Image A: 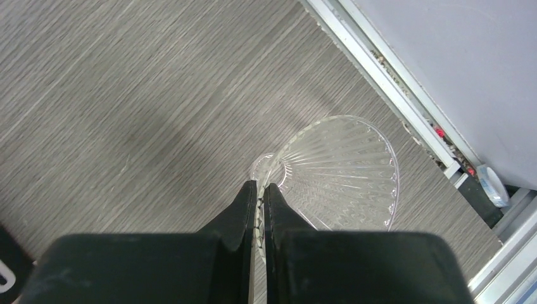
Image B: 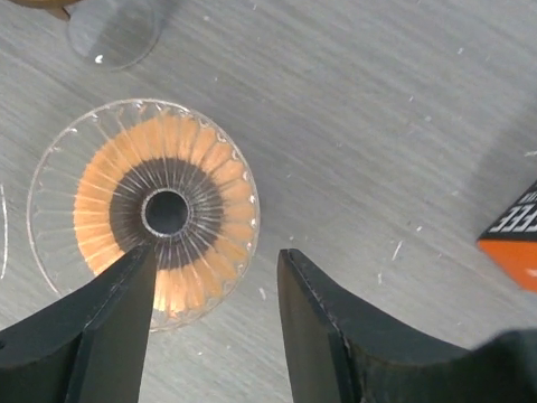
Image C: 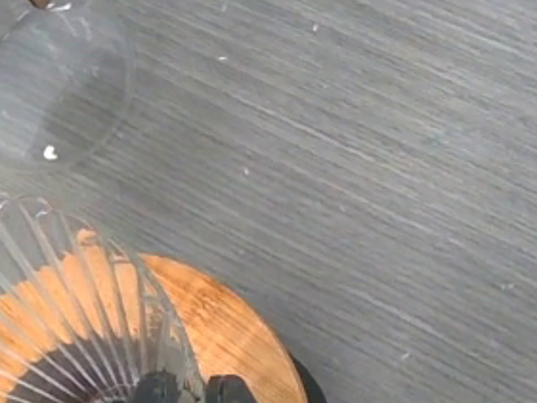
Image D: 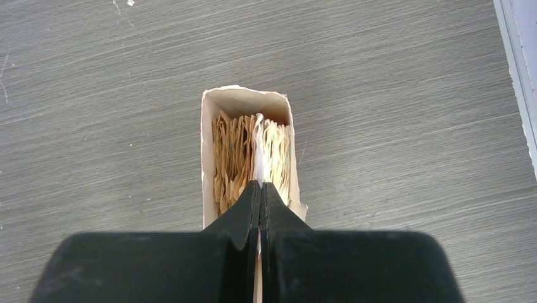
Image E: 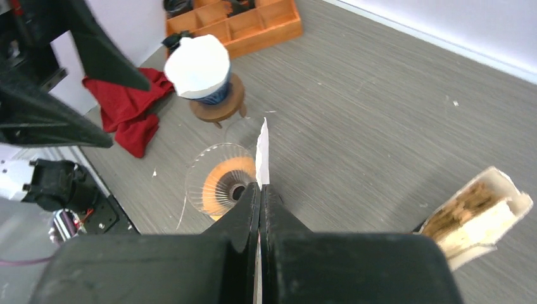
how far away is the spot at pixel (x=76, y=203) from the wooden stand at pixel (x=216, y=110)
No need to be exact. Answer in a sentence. The vector from the wooden stand at pixel (x=216, y=110) to the spot at pixel (x=76, y=203) has a length of 37 cm.
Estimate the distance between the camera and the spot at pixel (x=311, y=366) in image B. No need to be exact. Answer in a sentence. From the look of it, the spot at pixel (x=311, y=366) in image B is 9 cm from the camera.
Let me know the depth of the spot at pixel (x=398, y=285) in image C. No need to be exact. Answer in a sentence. Along the camera's viewing axis, the spot at pixel (x=398, y=285) in image C is 33 cm out.
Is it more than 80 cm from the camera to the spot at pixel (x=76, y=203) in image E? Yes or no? No
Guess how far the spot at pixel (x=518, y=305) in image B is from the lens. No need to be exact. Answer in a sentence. Relative to the camera, the spot at pixel (x=518, y=305) in image B sits at a depth of 41 cm.
